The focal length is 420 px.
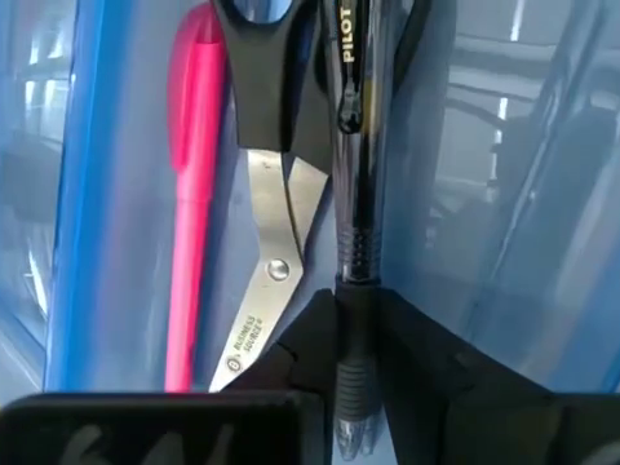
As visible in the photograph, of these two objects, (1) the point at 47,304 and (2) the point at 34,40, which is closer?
(2) the point at 34,40

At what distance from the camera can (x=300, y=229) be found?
0.393 feet

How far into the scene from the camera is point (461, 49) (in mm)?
97

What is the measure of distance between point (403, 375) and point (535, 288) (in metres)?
0.044

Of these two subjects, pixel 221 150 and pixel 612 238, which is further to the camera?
pixel 221 150

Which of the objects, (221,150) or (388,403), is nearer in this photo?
(388,403)

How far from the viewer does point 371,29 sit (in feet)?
0.280

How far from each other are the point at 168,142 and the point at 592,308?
0.133 meters

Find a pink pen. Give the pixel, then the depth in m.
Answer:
(194, 194), 0.136 m

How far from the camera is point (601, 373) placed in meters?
0.094

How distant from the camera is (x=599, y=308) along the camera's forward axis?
92mm

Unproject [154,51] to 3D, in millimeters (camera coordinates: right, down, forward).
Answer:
(-53, -62, 143)

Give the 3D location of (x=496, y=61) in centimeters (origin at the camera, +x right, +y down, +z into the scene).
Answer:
(4.2, -3.9, 9.4)

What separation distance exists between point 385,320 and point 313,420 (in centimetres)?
4.0

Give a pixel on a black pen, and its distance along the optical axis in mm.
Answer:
[348,154], 93 mm

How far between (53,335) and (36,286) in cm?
2.9

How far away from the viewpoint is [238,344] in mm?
136

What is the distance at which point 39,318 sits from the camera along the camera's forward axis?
0.668ft

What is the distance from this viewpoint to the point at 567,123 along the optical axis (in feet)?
0.291

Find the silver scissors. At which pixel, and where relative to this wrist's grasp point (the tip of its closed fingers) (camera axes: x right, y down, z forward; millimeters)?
(273,221), offset (-22, -22, 13)
